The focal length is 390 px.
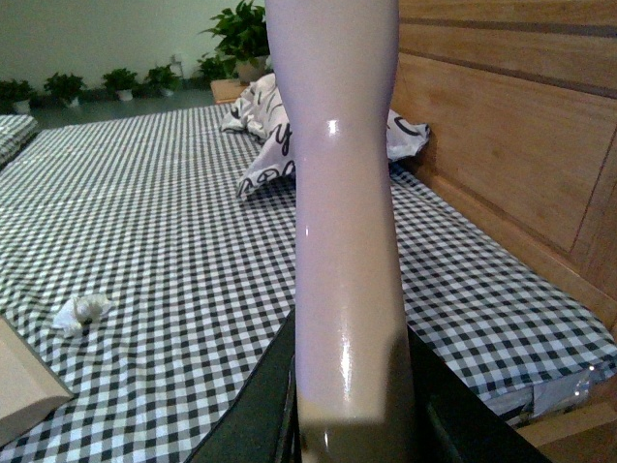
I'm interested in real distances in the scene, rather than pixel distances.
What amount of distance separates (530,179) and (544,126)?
0.078 m

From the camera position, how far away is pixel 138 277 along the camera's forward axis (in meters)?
0.601

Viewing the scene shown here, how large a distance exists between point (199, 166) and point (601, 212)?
0.840 metres

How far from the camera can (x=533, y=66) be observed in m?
0.516

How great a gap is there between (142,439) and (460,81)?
693mm

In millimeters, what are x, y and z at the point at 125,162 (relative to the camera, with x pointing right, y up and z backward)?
(-499, 189, -1049)

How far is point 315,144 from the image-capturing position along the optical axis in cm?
9.5

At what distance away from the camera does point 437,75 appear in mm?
723

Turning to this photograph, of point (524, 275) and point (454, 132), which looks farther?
point (454, 132)

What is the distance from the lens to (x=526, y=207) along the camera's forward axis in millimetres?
570

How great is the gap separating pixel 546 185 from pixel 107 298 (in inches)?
25.33

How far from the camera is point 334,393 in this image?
0.072 meters

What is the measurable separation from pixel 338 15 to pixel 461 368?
415 millimetres

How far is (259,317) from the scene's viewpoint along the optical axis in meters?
0.512

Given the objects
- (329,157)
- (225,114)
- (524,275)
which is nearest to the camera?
(329,157)

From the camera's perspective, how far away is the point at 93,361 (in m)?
0.460

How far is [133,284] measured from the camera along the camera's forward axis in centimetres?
58.7

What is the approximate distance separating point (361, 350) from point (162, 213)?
778 mm

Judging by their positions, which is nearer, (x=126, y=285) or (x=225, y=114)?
(x=126, y=285)

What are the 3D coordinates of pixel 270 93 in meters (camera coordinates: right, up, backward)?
(-0.099, 0.362, -1.015)

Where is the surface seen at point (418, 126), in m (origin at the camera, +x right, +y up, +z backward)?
(0.230, 0.219, -0.803)

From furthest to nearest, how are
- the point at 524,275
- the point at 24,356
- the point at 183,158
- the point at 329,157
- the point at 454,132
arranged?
the point at 183,158 > the point at 454,132 > the point at 524,275 > the point at 24,356 > the point at 329,157

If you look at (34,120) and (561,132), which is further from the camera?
(34,120)
